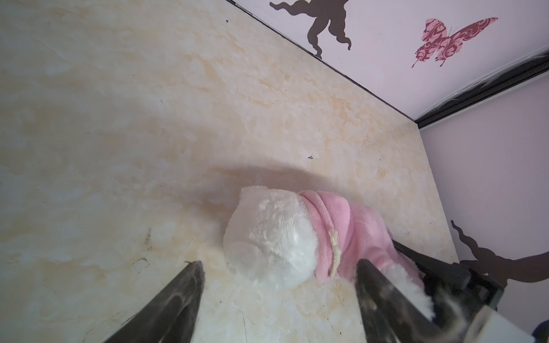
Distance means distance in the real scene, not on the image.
### Measure how far the spot at [475, 275] and the spot at [261, 81] are from each other.
16.0 in

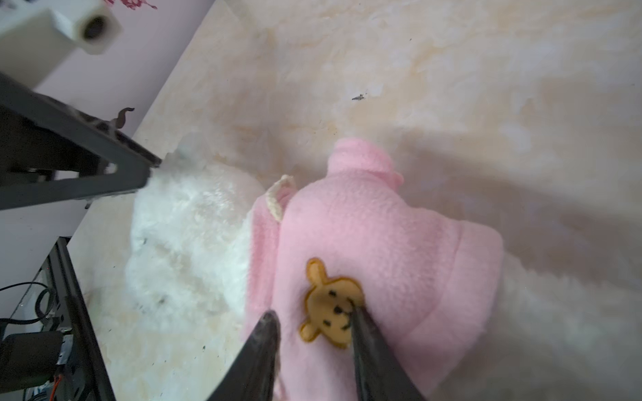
### Measure how far the spot at [146, 284] and the spot at [574, 171] are from each other.
11.7 in

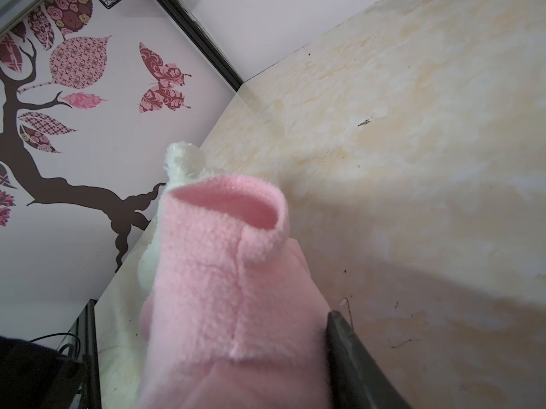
### Measure how far the spot at [210, 117] and the spot at [143, 74] are from each other.
8.2 in

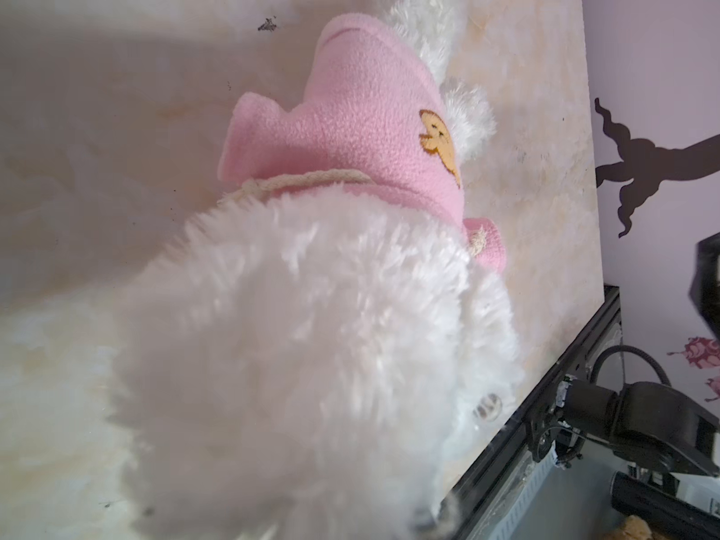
### Measure how far the spot at [546, 345] and the spot at [199, 48] are from each other.
19.9 in

